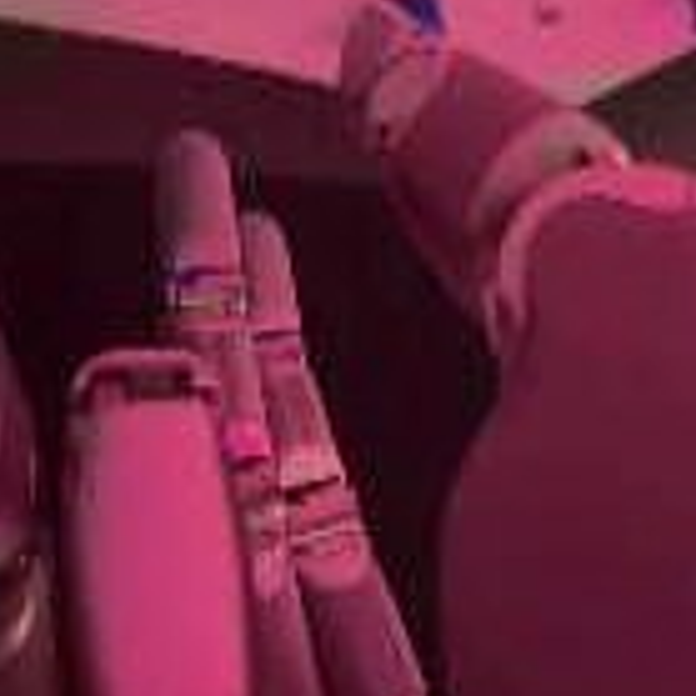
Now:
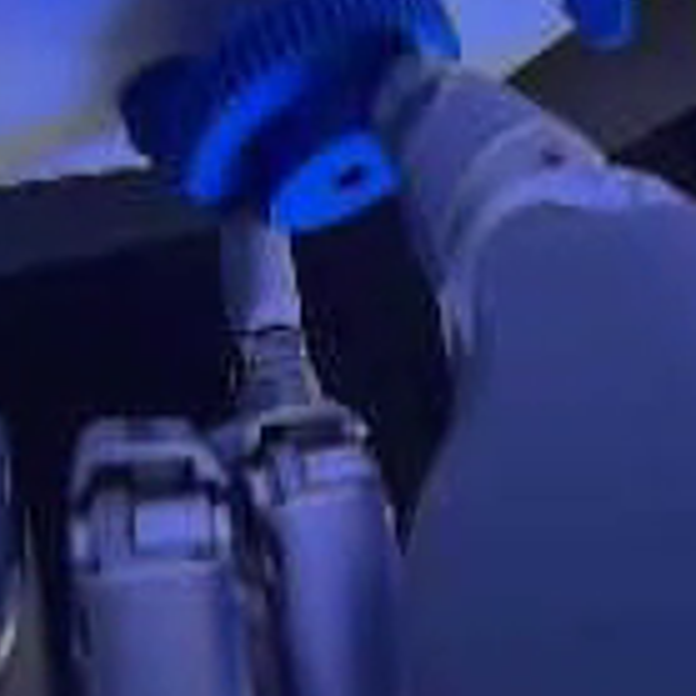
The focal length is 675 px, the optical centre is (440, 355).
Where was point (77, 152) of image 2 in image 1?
[308, 52]
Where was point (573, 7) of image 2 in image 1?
out of view
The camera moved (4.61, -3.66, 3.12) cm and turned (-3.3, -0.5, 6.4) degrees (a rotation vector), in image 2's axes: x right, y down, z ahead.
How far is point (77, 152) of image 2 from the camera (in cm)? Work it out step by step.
In image 1: (308, 52)
Lens distortion: too large to triangulate
Depth ~ 15.3 cm
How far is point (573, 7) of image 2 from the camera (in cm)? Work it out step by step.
In image 1: out of view, so can't triangulate
Depth ~ 17.8 cm
